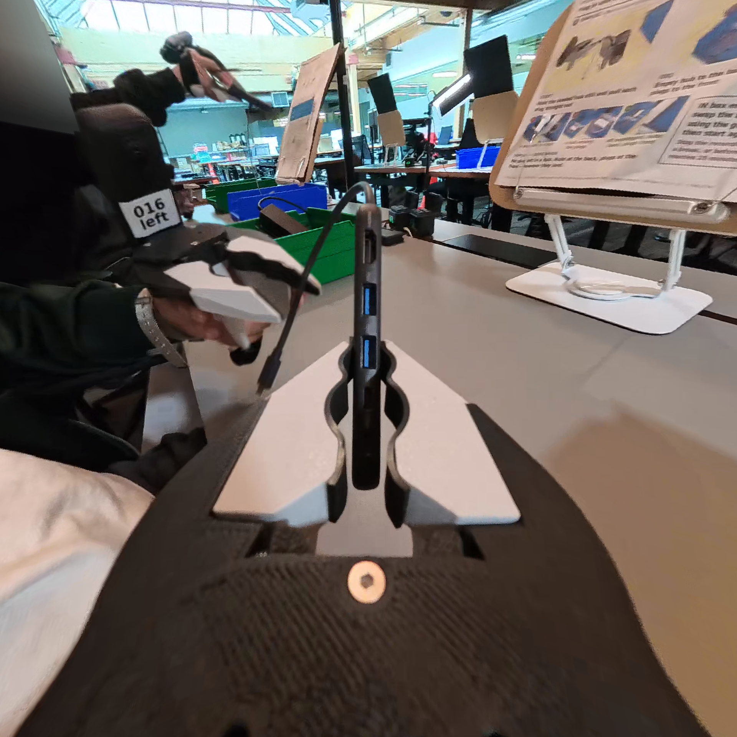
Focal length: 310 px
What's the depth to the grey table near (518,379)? 32.7 cm
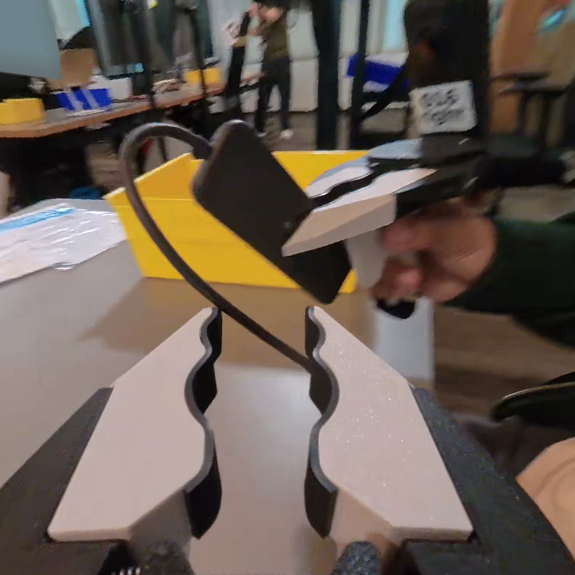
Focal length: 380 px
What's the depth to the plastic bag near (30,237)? 62.3 cm
